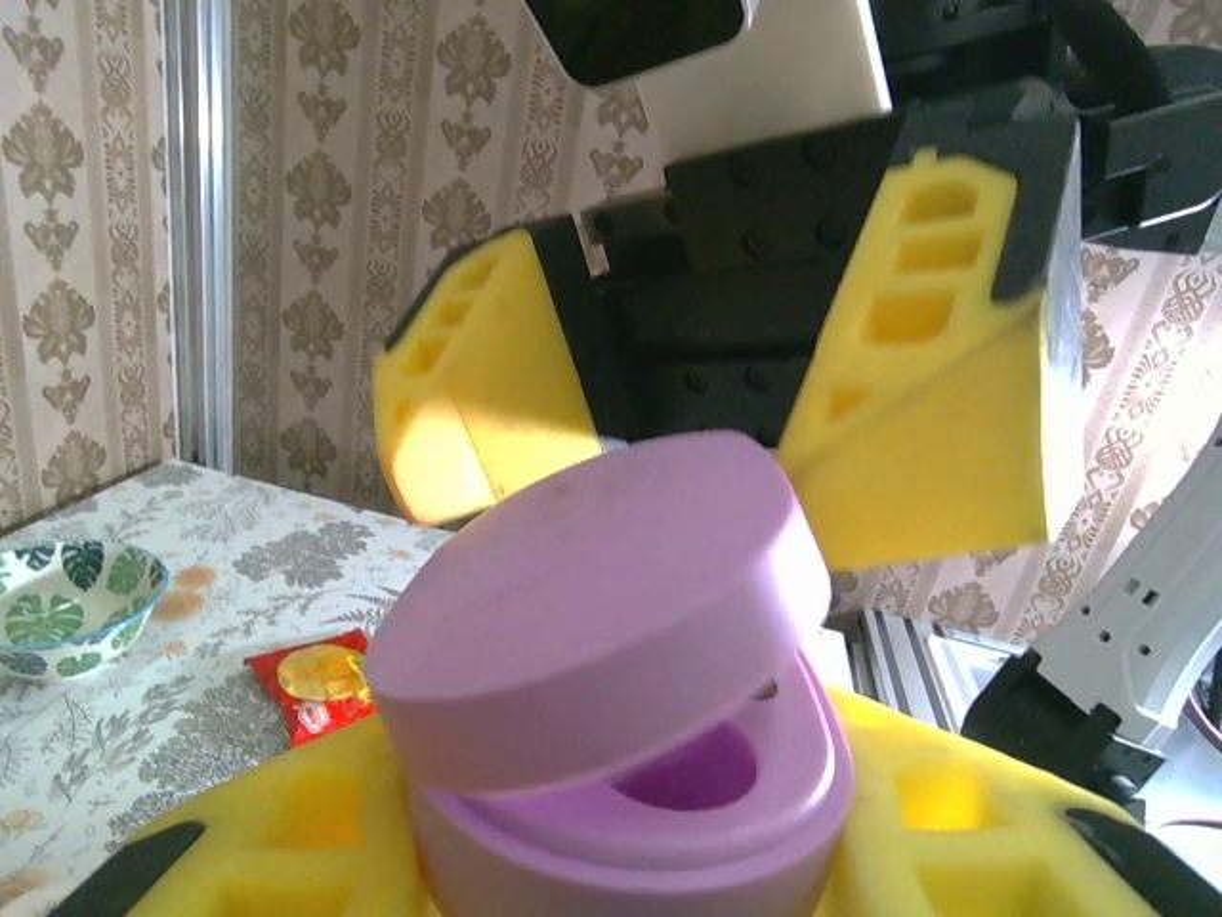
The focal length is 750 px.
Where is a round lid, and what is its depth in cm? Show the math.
Location: (613, 610)
Edges: (382, 714), (807, 527)
Span in the image = √((807 − 382)² + (714 − 527)²) = 464 px
True span ≈ 3.9 cm
Depth = focal length × true span / span in the image = 750 × 3.9 / 464 = 6.3 cm
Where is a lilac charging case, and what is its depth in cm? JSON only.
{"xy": [608, 717], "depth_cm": 5.3}
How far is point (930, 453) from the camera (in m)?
0.087
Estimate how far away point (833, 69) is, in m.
0.145
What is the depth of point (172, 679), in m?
0.491
